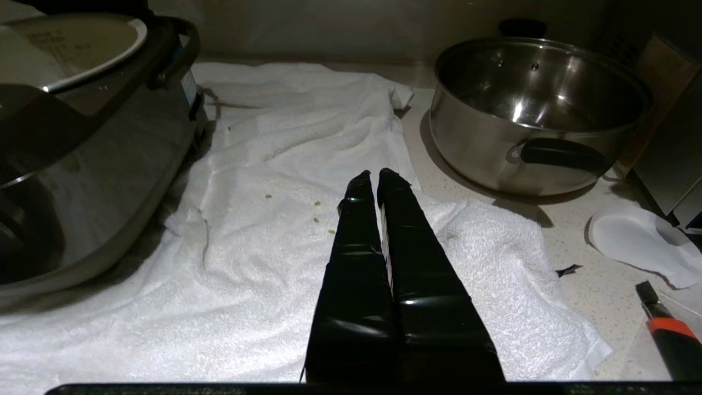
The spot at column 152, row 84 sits 35.2 centimeters from the camera.
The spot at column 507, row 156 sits 39.6 centimeters from the camera.
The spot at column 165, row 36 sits 38.9 centimeters from the camera.
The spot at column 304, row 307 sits 33.4 centimeters from the camera.
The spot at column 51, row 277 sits 29.0 centimeters from the camera.
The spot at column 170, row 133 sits 39.1 centimeters from the camera.
